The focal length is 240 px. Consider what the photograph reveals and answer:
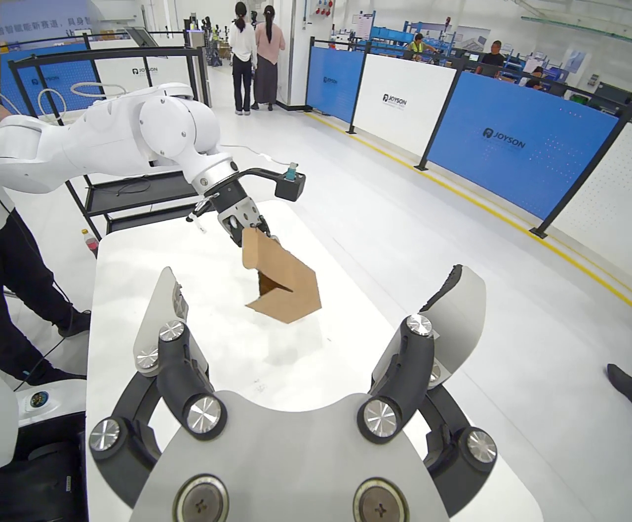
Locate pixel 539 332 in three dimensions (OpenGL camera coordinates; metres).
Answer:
(1.457, -0.465, -1.317)

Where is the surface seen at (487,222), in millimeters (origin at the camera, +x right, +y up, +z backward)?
(1767, 299, -2120)

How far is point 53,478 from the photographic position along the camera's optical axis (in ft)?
1.719

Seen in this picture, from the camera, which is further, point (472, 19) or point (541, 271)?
point (472, 19)

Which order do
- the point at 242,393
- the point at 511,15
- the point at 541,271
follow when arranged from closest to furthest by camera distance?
the point at 242,393 → the point at 541,271 → the point at 511,15

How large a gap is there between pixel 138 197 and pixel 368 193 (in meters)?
1.880

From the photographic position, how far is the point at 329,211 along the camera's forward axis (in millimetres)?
2057

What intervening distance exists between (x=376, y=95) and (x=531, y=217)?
7.816 feet

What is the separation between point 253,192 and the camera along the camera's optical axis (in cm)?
216.5

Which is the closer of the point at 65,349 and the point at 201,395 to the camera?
the point at 201,395

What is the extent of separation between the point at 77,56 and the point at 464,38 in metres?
5.277

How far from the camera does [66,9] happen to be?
301.0cm

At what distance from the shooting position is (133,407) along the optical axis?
0.240 feet

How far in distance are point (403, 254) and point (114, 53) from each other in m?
1.918

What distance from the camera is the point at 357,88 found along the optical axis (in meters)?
3.325

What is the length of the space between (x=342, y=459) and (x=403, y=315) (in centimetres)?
145.7

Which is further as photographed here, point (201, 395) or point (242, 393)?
point (242, 393)

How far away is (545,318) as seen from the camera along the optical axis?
139.1 cm

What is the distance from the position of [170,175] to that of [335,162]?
185.4cm

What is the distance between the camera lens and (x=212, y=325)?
0.510 m

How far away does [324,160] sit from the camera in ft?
9.340

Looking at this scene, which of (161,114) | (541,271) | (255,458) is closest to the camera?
(255,458)

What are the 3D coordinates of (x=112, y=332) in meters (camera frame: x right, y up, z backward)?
(-0.375, -0.158, -0.483)
